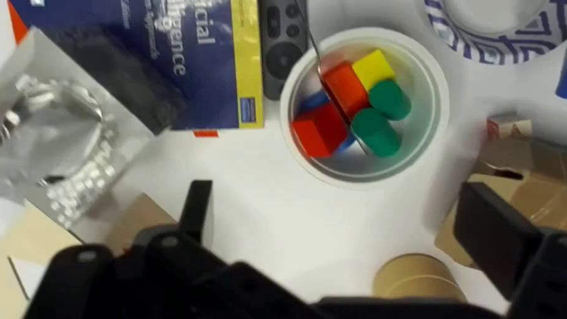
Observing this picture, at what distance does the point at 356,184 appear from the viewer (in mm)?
459

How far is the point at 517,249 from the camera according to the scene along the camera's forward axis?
13.2 cm

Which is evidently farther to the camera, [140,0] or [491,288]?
[491,288]

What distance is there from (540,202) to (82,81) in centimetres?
41.7

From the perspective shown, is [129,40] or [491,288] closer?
[129,40]

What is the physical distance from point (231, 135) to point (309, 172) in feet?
0.342

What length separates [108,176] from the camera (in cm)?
35.6

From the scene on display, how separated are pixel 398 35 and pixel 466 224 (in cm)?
29.6

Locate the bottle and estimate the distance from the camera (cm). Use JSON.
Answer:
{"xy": [415, 277], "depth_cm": 50.4}

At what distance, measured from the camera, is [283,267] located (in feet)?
1.815

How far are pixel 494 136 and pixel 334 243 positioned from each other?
0.206m

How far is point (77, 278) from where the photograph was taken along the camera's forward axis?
0.097m

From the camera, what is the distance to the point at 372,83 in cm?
44.0

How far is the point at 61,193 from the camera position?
35.9 cm

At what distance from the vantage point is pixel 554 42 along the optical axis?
0.433 m

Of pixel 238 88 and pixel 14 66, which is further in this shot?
pixel 238 88

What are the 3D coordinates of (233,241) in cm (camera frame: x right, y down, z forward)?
(-6.0, 9.7, 54.3)

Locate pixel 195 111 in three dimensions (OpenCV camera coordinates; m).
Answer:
(-0.089, -0.049, 0.455)
